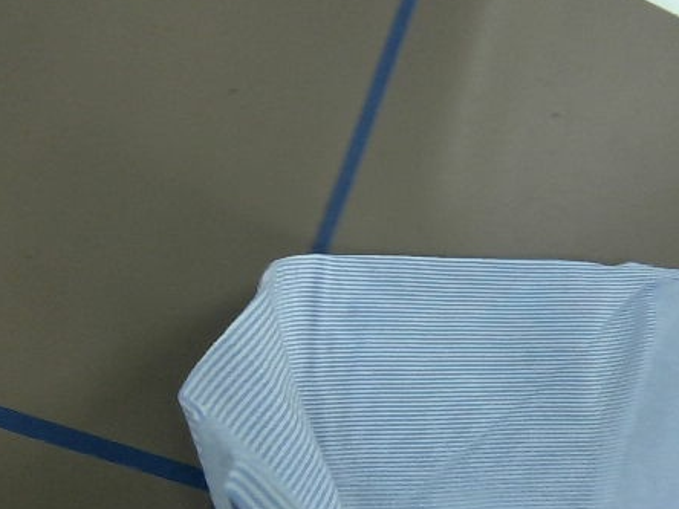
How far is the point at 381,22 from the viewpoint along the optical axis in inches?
18.12

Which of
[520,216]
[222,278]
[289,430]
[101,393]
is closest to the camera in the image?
[289,430]

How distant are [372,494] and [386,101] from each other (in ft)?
0.763

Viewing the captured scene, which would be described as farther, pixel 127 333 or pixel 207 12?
pixel 207 12

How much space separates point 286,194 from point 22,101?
15.1 cm

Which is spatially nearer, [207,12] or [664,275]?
[207,12]

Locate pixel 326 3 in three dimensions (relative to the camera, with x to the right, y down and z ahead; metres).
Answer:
(-0.008, -0.155, 0.447)

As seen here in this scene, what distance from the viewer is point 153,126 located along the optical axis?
40.2 cm

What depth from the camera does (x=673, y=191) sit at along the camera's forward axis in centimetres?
49.2

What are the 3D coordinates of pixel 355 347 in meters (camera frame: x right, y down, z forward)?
(0.009, 0.052, 0.394)

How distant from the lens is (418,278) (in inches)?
16.32

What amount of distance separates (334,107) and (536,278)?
6.40 inches

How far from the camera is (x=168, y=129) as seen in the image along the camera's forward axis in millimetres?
405

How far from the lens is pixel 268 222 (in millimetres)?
417

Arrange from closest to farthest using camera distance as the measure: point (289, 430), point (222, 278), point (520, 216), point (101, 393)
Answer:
point (289, 430) < point (101, 393) < point (222, 278) < point (520, 216)

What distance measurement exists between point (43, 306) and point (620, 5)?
1.404 feet

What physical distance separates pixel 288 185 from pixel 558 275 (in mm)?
176

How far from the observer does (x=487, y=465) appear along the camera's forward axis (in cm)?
40.5

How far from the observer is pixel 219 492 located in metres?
0.206

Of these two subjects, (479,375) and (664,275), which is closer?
(479,375)

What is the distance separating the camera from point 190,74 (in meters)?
0.412

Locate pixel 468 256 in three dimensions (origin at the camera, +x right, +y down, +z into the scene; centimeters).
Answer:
(8.0, 0.1, 44.3)

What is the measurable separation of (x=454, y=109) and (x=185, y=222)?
0.182 meters
